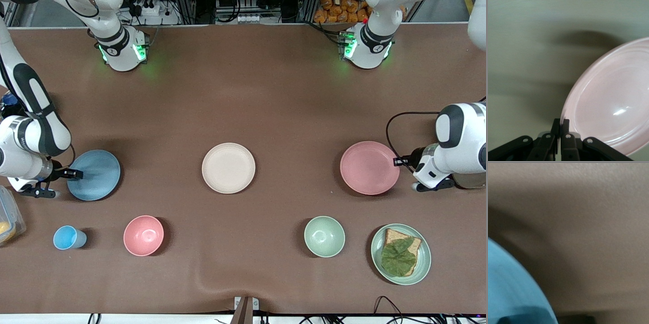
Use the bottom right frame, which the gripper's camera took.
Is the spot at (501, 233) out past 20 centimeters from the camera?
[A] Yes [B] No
B
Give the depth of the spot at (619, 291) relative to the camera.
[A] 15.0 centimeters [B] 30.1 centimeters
A
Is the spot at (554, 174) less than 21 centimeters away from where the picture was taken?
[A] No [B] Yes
B
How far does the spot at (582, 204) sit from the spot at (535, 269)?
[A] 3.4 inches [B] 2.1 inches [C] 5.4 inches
B
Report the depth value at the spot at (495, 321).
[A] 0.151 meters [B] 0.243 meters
A
